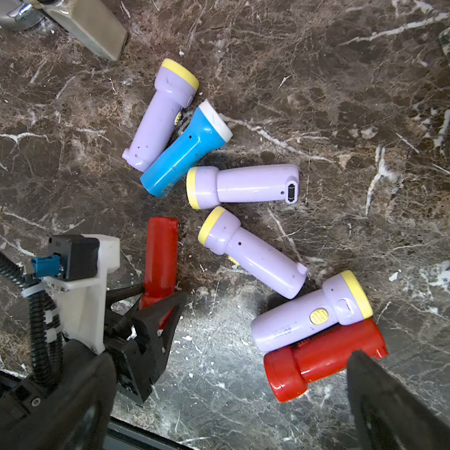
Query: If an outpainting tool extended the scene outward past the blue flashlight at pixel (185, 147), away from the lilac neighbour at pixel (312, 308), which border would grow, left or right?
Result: left
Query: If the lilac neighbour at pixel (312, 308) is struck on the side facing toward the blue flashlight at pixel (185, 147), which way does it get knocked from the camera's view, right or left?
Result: right
